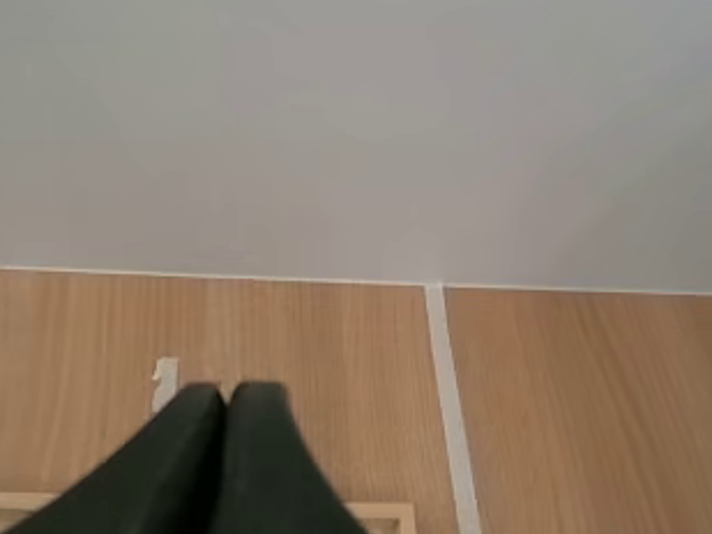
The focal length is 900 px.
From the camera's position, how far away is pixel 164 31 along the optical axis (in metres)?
0.39

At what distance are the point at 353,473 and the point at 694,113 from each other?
0.26 m

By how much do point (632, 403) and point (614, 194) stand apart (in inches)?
5.15

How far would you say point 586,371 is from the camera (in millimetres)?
558

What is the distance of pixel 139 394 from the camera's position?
1.660 feet

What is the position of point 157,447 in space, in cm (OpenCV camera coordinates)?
(-2.1, 1.9, 9.5)

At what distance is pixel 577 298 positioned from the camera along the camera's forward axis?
59.0 centimetres

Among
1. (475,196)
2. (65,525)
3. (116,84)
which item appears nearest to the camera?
(65,525)

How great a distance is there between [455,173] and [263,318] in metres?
0.15

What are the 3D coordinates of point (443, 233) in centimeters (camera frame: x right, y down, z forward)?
(5.1, -2.1, 53.2)

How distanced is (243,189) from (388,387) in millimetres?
145

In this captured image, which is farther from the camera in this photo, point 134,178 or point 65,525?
point 134,178

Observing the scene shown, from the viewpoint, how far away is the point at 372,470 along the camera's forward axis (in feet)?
1.64

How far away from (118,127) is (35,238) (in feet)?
0.38

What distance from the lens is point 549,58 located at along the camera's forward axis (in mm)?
411

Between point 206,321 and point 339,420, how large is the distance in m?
0.10

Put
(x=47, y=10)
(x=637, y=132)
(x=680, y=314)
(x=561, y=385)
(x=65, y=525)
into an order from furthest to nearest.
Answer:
(x=680, y=314) → (x=561, y=385) → (x=637, y=132) → (x=47, y=10) → (x=65, y=525)

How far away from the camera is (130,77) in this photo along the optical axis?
409 mm

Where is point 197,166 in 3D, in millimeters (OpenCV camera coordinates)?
(-84, -54, 469)

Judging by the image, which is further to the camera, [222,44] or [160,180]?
[160,180]

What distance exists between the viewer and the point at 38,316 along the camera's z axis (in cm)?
52.5

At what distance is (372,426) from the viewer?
0.52 meters

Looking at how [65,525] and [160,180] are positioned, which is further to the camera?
[160,180]
